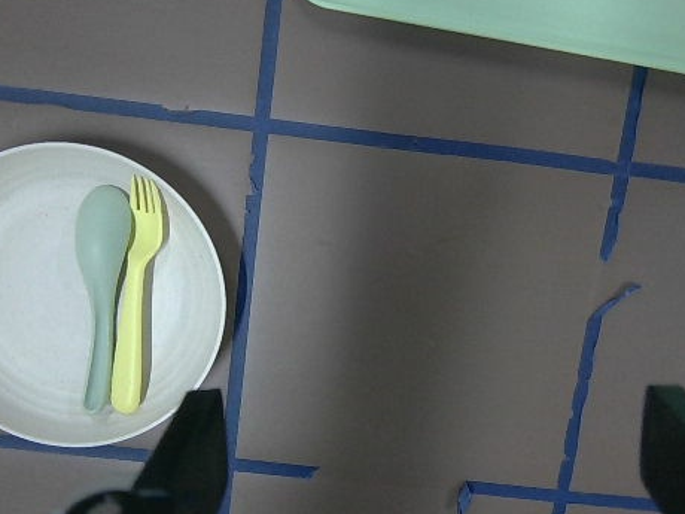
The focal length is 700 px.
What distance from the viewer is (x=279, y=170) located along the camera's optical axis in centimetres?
45.6

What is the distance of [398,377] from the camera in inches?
18.93

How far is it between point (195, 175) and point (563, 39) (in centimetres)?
25.1

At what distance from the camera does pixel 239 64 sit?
0.443m

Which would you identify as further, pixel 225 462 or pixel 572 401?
pixel 572 401

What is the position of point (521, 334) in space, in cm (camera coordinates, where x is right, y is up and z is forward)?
(12.3, -5.3, 47.2)

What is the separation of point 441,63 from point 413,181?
0.077 metres

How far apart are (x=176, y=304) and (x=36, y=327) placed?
0.097 m

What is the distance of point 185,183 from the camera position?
46.2 centimetres

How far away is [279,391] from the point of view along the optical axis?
487 mm

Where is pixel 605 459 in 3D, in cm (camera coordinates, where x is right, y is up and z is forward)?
(18.6, -14.4, 48.8)

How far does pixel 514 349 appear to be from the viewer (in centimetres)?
47.4

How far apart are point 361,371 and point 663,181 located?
0.784 ft

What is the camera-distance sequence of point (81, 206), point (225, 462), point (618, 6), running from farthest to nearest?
point (81, 206)
point (618, 6)
point (225, 462)

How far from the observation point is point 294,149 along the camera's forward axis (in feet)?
1.485

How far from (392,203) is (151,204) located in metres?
0.154

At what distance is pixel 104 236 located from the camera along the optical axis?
45.2 centimetres

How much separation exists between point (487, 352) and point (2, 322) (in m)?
0.328

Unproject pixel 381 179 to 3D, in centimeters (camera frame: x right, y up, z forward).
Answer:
(2.6, 5.1, 45.4)

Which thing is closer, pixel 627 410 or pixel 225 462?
pixel 225 462

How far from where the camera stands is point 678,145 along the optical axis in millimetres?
443

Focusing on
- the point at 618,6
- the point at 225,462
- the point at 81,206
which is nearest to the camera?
the point at 225,462

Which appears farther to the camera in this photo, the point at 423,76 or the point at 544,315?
the point at 544,315
